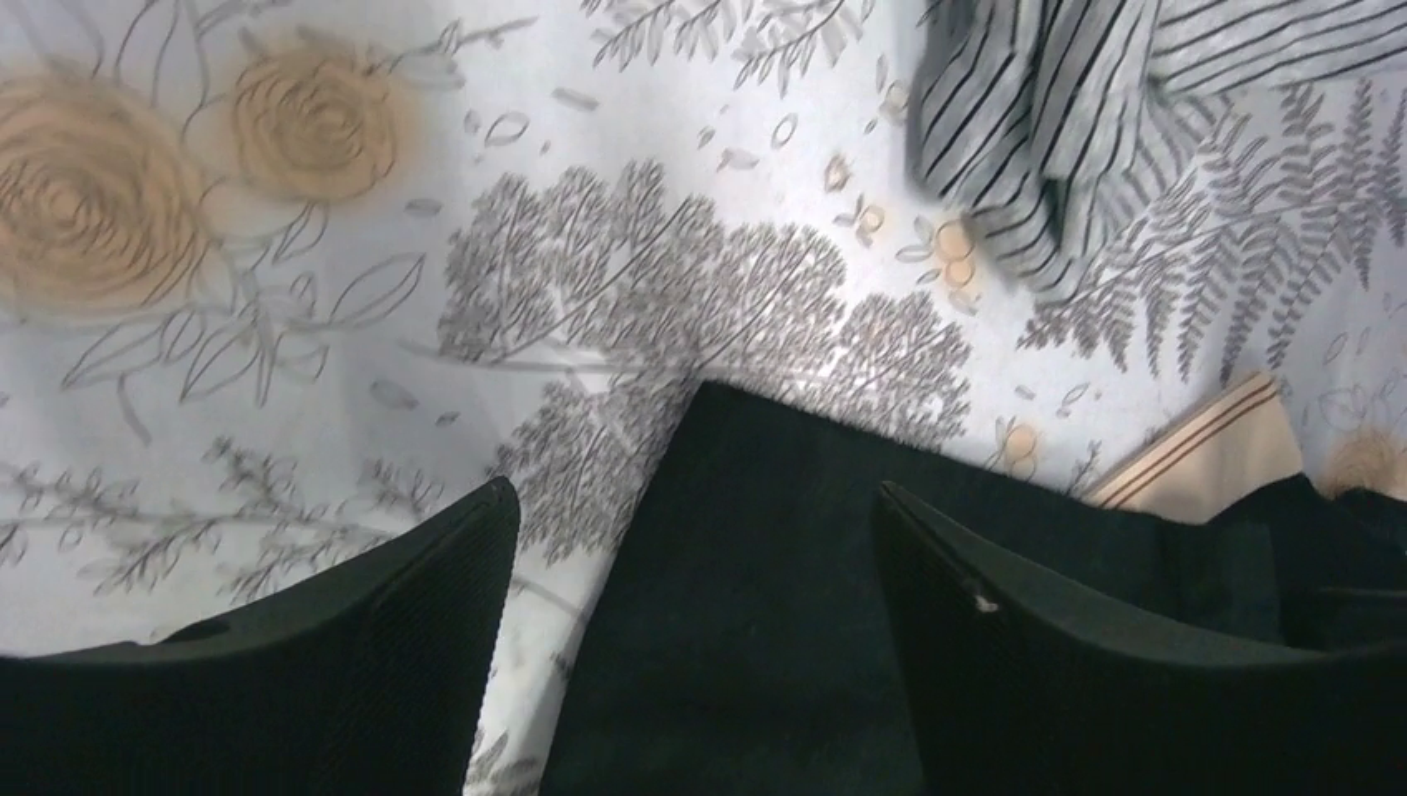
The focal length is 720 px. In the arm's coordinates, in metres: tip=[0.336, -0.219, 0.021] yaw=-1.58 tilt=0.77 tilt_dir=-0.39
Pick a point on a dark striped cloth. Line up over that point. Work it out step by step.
Dark striped cloth: at (1077, 87)
Spot straight below the gripper: (675, 477)
Offset right in the picture ≈ 0.073 m
Offset up in the picture ≈ 0.083 m
Picture right, in the arm's axes = (cos(yaw), sin(yaw)) = (cos(-1.58), sin(-1.58)) = (-0.009, -1.000)
Picture up, in the arm's axes = (-sin(yaw), cos(yaw)) = (1.000, -0.009)
Move = offset right × picture right + offset up × picture up = 0.073 × (-0.009, -1.000) + 0.083 × (1.000, -0.009) = (0.082, -0.074) m
Target = tip + move = (0.336, -0.219) + (0.082, -0.074) = (0.418, -0.293) m
Length of the move = √(0.082² + (-0.074)²) = 0.110 m
Lined up before moving (within 0.02 m)? 0.110 ≥ 0.02, so no
